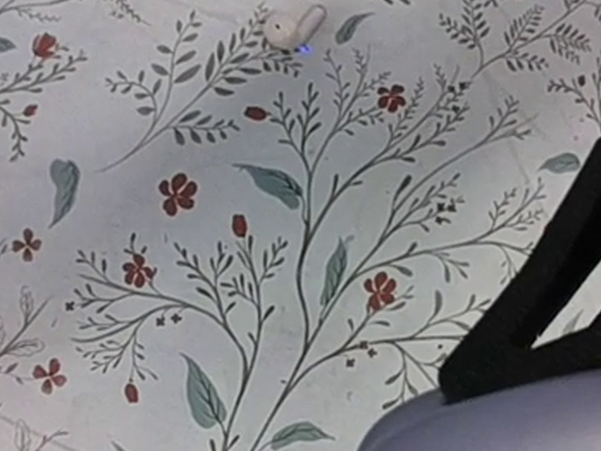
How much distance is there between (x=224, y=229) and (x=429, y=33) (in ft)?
0.445

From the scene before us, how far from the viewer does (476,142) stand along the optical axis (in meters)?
0.268

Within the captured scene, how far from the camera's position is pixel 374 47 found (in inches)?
10.47

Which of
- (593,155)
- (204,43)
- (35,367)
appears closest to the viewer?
(593,155)

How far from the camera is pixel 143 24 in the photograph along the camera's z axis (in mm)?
250

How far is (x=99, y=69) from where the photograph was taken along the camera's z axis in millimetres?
244

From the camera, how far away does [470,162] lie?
0.267 m

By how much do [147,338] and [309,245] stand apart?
78mm

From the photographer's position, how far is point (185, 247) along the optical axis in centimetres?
24.2

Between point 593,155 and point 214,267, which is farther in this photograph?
point 214,267

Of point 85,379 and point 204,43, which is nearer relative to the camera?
point 85,379

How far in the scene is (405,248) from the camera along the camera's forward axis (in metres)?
0.256

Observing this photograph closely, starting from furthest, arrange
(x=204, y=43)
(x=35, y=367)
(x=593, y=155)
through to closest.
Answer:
(x=204, y=43), (x=35, y=367), (x=593, y=155)

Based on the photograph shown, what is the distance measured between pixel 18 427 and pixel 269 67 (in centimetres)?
18.9

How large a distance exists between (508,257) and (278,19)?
0.153 metres

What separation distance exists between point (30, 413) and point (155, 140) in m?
0.127

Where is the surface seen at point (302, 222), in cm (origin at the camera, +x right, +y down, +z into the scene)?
(0.1, -0.1, 25.1)

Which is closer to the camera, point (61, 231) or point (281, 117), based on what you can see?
point (61, 231)

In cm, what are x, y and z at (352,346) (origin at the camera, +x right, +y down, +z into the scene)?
(2.2, 5.2, 24.8)

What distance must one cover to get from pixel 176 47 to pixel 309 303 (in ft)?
0.416

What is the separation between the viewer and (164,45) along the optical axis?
250 millimetres

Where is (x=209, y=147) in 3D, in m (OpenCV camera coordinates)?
(-0.039, -0.033, 0.248)

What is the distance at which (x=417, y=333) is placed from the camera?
0.829ft
